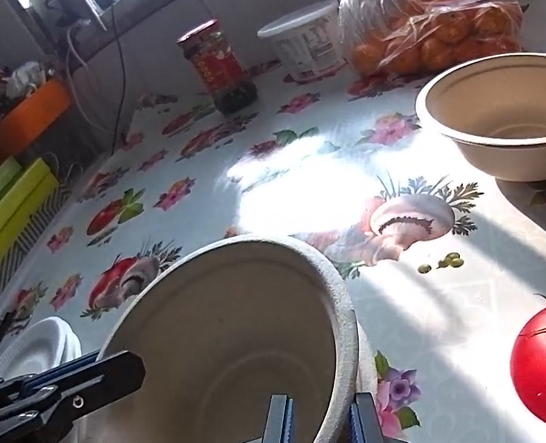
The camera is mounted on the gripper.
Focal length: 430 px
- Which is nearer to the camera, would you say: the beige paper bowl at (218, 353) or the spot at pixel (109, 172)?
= beige paper bowl at (218, 353)
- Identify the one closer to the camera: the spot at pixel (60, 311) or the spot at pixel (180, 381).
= spot at pixel (180, 381)
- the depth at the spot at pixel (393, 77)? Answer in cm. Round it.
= 46
